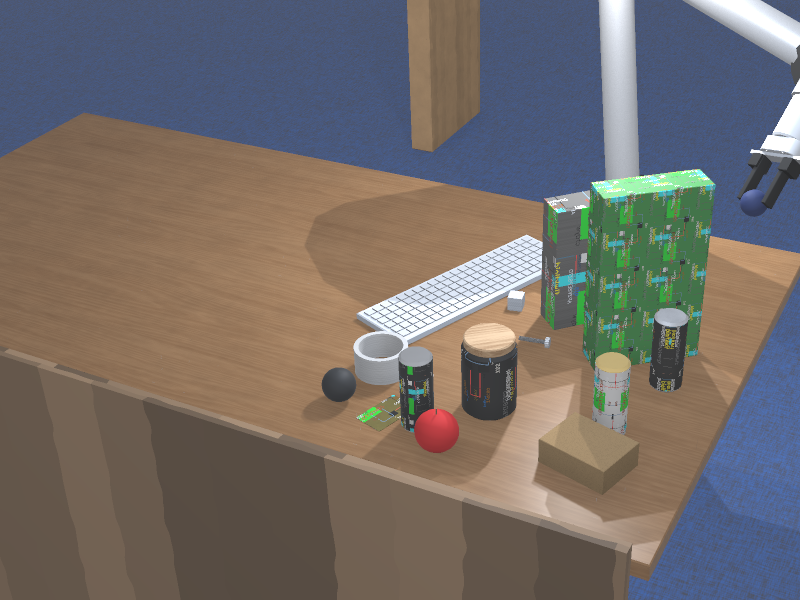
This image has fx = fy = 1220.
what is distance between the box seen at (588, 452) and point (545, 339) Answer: 0.35 meters
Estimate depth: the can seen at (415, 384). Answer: 1.87 meters
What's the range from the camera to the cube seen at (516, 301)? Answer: 2.21 meters
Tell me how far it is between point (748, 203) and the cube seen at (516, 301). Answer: 0.47 meters
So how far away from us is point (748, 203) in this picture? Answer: 1.91 meters
